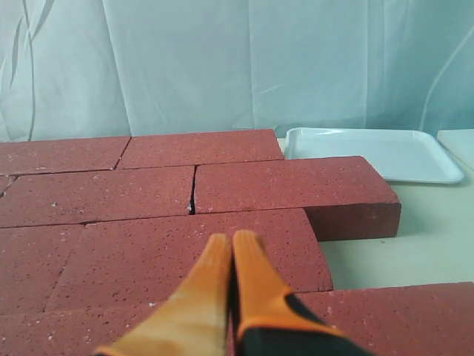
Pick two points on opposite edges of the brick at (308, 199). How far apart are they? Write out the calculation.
Real size ≈ 23.3 cm
Edge pixels: (195, 206), (396, 195)
Size in pixels = √((396 - 195)² + (206 - 195)²) = 201 px
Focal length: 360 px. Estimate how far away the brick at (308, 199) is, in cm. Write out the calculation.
Depth = focal length × real size / size in pixels = 360 × 23.3 / 201 = 41.7 cm
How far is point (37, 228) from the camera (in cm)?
39.5
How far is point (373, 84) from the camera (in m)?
0.696
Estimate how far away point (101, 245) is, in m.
0.363
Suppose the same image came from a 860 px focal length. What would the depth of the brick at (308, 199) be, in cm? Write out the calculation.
Depth = focal length × real size / size in pixels = 860 × 23.3 / 201 = 99.7 cm
